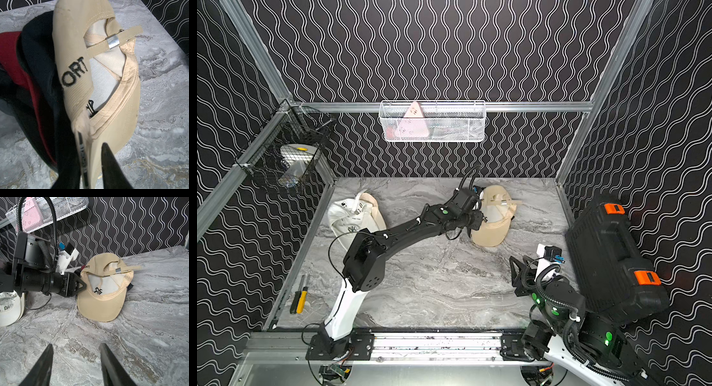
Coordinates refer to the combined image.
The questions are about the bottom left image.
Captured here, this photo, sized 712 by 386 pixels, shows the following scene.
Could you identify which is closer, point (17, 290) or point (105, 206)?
point (17, 290)

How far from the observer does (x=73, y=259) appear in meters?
0.33

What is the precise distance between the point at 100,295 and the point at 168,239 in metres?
0.49

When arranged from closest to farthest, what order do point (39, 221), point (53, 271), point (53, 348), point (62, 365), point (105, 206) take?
point (53, 271)
point (62, 365)
point (53, 348)
point (39, 221)
point (105, 206)

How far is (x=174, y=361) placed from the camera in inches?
11.96

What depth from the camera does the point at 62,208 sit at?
43.4cm

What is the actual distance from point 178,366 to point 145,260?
459mm

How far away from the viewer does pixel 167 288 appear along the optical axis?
458mm

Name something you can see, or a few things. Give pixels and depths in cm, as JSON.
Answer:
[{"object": "silver buckle", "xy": [118, 270], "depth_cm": 44.8}]

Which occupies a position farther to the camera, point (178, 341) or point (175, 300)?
point (175, 300)

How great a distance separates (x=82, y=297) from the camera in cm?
41.4

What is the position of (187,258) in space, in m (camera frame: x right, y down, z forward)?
(0.410, -0.141, 0.545)

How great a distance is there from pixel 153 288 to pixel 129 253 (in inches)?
11.87

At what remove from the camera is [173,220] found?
56.0cm

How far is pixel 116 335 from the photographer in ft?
1.22

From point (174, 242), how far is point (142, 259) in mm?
172

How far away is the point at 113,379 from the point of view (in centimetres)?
6.8

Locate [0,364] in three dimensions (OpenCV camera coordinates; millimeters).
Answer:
(-386, 282, 383)
